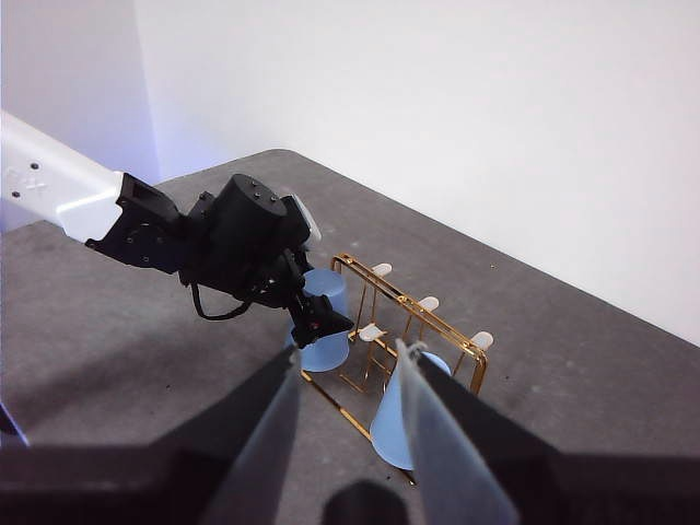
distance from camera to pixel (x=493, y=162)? 87 cm
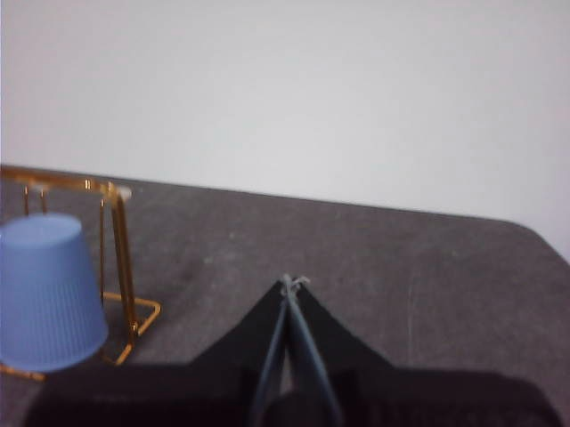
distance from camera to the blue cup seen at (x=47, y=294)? 30 cm
